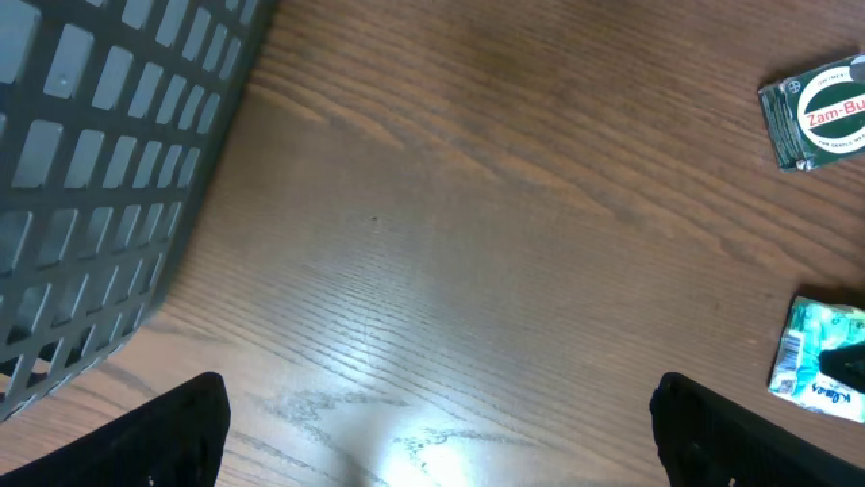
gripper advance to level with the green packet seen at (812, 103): 0.227 m
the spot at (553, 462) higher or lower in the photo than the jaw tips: lower
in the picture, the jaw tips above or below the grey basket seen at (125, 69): below
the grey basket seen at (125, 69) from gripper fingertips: 0.189 m
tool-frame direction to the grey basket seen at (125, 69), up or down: up
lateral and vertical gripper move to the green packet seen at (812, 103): 0.247 m to the right, 0.030 m up
